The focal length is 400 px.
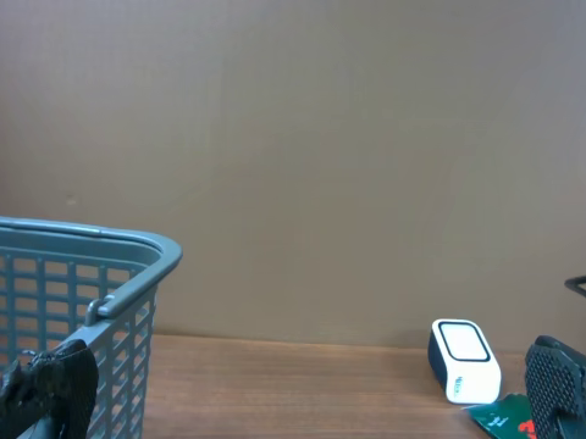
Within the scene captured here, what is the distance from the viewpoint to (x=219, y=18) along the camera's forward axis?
60.9cm

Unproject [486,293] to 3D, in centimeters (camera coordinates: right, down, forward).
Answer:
(36.7, 14.0, 72.4)

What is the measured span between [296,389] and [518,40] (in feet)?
2.163

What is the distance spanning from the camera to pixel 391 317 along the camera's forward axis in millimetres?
739

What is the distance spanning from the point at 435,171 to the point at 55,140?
628mm

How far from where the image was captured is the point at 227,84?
2.080ft

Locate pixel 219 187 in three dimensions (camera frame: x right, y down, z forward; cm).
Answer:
(-12.3, -5.4, 67.9)

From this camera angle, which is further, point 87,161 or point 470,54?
point 87,161

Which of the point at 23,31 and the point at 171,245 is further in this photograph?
the point at 23,31

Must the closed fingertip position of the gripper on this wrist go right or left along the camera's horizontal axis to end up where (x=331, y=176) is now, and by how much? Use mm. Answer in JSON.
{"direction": "right", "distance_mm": 60}

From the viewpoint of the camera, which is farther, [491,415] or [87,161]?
[87,161]

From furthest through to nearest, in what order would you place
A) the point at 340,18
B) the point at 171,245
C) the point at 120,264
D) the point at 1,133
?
the point at 1,133, the point at 340,18, the point at 120,264, the point at 171,245

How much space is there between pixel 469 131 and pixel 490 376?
39.8cm

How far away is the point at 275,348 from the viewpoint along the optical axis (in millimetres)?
729

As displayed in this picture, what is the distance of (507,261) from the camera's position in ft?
2.317

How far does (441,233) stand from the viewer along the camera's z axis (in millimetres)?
694

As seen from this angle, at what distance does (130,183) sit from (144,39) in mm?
228

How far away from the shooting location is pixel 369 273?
717mm

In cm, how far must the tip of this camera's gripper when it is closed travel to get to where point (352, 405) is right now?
56.1

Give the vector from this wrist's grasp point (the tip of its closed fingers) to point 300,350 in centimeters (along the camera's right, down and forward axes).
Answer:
(1.0, 20.7, 63.3)

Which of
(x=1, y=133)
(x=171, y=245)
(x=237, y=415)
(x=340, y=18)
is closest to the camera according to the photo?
(x=171, y=245)

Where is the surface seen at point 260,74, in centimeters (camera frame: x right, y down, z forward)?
(-5.0, -22.8, 62.9)

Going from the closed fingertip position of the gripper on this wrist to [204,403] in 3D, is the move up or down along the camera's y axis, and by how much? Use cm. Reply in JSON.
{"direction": "down", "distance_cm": 23.3}

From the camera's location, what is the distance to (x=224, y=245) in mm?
706

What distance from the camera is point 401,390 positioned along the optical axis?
0.630m

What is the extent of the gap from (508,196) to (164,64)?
61.6 centimetres

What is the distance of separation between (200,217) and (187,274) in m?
0.111
